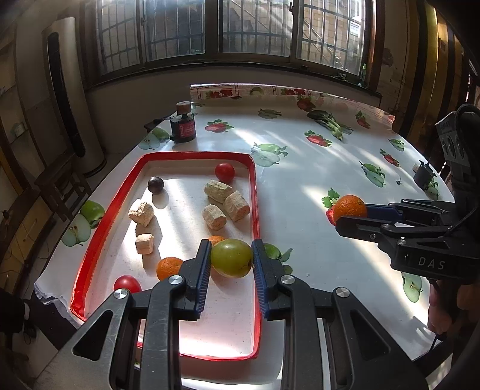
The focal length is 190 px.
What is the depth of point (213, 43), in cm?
108.0
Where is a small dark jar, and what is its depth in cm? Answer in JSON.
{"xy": [183, 124], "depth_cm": 38.3}
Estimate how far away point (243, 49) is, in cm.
115.6
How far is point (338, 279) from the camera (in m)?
0.185
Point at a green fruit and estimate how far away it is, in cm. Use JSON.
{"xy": [231, 258], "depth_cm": 10.6}
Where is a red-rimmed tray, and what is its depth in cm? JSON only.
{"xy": [114, 212], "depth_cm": 23.2}
